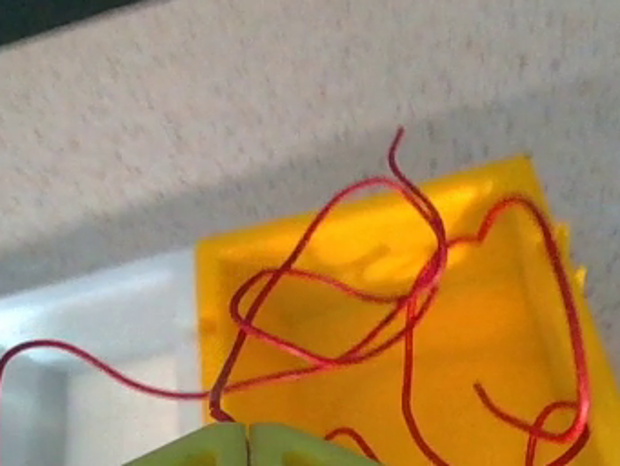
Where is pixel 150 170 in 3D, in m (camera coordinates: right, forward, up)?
(-0.089, 0.390, 0.035)

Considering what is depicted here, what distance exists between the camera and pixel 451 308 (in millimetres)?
301

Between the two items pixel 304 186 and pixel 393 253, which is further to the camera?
pixel 304 186

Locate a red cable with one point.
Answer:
(439, 246)

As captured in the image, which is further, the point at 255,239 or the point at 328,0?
the point at 328,0

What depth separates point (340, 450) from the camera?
0.083 metres

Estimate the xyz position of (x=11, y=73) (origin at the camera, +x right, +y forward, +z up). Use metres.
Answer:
(-0.204, 0.464, 0.109)

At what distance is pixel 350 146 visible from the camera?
1.159ft

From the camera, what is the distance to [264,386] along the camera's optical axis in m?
0.285

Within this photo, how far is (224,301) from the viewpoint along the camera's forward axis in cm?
25.6

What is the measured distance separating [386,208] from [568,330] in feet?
0.233

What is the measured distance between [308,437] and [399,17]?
323 millimetres

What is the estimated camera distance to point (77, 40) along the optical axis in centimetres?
45.4

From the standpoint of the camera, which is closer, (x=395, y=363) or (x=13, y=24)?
(x=395, y=363)

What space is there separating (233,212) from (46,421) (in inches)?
5.25

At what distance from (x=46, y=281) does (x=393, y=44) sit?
0.226m

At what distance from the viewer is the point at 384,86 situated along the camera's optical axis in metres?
0.361

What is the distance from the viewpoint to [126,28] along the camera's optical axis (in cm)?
44.3
